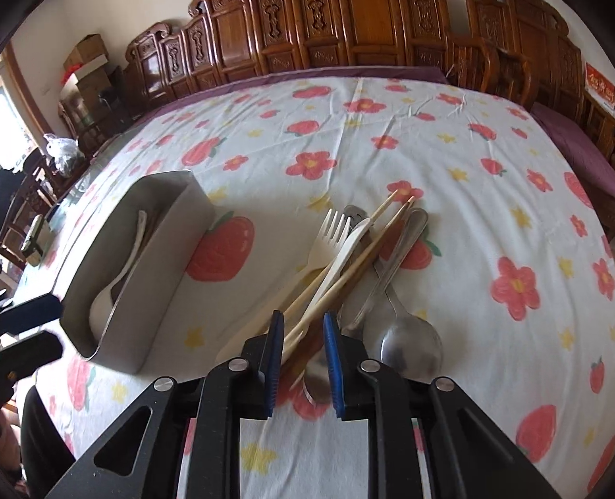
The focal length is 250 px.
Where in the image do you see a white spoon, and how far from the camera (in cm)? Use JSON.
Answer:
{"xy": [106, 301], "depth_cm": 19.0}

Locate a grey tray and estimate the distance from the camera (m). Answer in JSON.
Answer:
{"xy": [154, 269], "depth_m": 0.177}

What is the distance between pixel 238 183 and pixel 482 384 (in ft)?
1.01

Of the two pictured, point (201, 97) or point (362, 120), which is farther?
point (201, 97)

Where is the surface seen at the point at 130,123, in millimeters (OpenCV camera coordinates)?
(-1251, -917, 1230)

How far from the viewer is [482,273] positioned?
0.522 ft

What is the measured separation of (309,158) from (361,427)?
27.1 centimetres

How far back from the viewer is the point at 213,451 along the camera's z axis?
0.04m

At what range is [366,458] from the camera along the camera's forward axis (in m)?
0.11

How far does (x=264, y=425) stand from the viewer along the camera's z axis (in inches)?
5.09

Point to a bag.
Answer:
[67, 150]

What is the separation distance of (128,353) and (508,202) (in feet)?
1.27

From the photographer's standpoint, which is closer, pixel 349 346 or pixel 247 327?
pixel 349 346

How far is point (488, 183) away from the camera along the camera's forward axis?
209 mm

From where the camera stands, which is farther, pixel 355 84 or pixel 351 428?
pixel 355 84

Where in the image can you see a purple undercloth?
(575, 142)

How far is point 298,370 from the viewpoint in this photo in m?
0.15

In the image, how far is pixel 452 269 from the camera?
0.17m

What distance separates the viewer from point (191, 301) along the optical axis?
195 mm

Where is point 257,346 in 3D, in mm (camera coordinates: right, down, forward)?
(-20, 39, 91)

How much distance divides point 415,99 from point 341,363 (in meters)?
0.44
